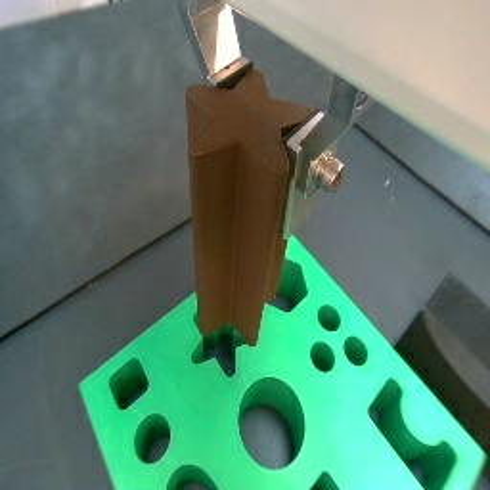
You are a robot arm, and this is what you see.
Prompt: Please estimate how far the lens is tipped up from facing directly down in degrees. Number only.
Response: 41

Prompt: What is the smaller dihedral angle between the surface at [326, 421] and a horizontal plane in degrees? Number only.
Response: 0

